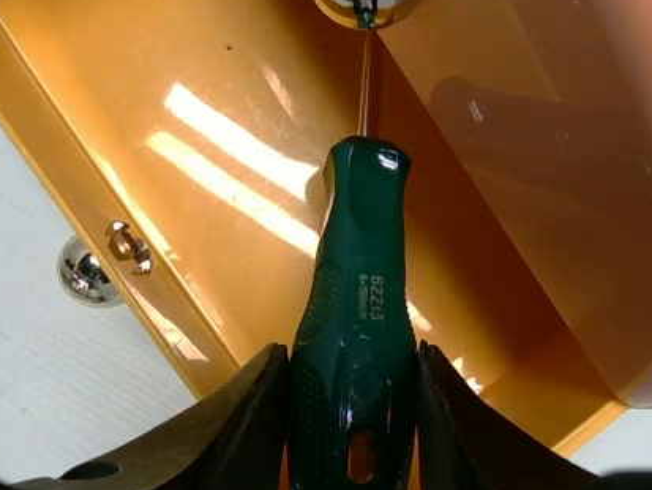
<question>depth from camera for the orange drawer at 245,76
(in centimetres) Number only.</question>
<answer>22.1</answer>
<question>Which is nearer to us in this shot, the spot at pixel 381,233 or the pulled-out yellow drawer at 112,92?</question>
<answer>spot at pixel 381,233</answer>
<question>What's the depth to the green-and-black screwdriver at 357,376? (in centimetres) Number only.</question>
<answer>13.0</answer>
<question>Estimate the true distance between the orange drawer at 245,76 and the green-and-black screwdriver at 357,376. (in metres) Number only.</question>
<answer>0.130</answer>
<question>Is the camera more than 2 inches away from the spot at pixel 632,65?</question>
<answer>Yes</answer>
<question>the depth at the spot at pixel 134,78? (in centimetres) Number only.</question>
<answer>22.0</answer>
